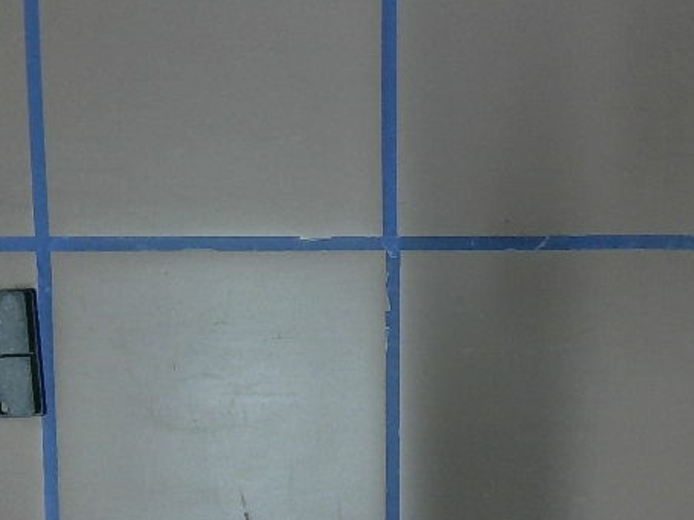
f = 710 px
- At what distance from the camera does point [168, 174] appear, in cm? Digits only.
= 49.6
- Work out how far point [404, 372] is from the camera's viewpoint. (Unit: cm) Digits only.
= 48.8
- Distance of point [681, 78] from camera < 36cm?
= No
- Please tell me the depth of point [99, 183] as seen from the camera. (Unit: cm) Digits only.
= 50.0
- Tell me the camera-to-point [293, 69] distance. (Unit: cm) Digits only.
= 48.8
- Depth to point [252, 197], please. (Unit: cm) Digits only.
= 49.2
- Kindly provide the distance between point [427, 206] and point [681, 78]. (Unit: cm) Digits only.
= 19.0
